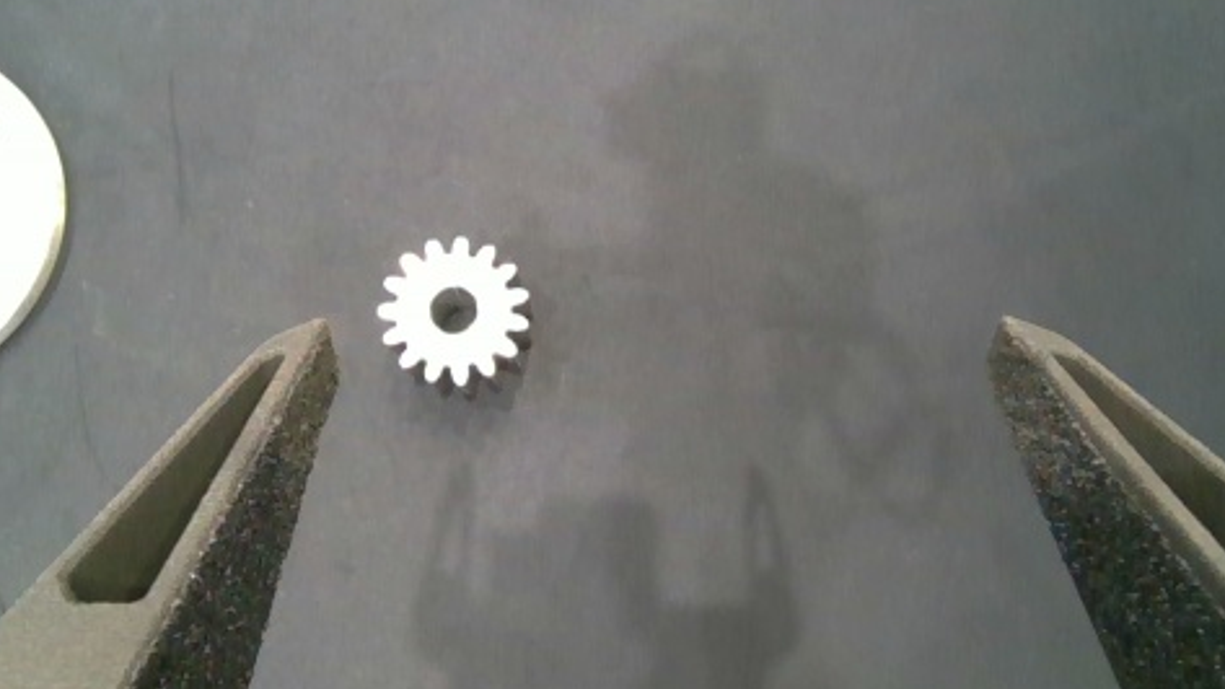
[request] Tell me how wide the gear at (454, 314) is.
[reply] 48 mm
